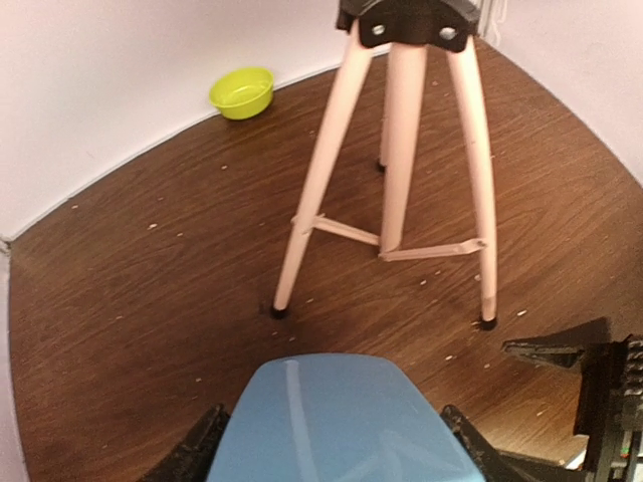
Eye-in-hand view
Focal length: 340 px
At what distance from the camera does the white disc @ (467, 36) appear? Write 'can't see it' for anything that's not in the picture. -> can't see it
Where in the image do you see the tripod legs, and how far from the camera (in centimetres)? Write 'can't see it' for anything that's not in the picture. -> (402, 171), 23.5 centimetres
